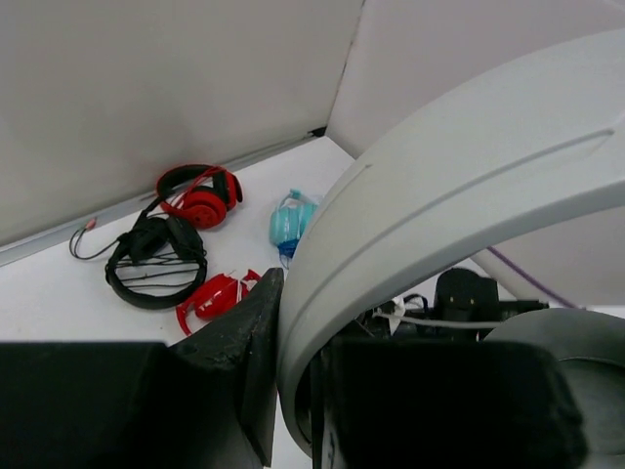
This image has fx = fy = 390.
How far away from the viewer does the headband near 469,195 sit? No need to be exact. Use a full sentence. From the viewpoint of this photo, the headband near 469,195 is 6 cm away.
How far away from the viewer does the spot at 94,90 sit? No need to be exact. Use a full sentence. From the viewpoint of this photo, the spot at 94,90 is 60 cm away.
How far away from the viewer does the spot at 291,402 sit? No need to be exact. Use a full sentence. From the viewpoint of this photo, the spot at 291,402 is 10 cm away.
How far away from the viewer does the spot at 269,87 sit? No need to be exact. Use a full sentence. From the viewpoint of this photo, the spot at 269,87 is 86 cm away.
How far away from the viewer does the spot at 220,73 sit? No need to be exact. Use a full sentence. From the viewpoint of this photo, the spot at 220,73 is 74 cm away.
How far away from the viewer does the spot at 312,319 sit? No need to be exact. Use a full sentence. From the viewpoint of this photo, the spot at 312,319 is 8 cm away.
